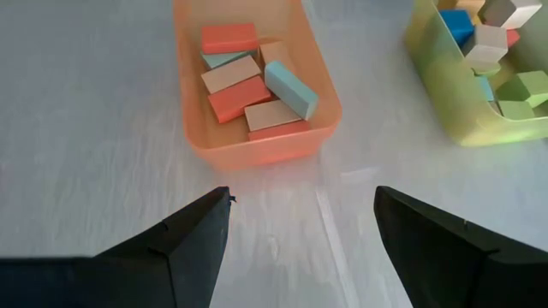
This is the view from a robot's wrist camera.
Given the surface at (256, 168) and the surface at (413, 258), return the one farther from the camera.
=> When the surface at (256, 168) and the surface at (413, 258) are compared by camera distance, the farther is the surface at (256, 168).
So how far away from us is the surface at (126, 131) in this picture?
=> The range from the camera to the surface at (126, 131) is 290 millimetres.
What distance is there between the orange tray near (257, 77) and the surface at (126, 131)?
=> The 3D distance between the orange tray near (257, 77) and the surface at (126, 131) comes to 149 millimetres.
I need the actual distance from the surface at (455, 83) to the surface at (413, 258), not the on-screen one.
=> The surface at (455, 83) and the surface at (413, 258) are 254 millimetres apart.
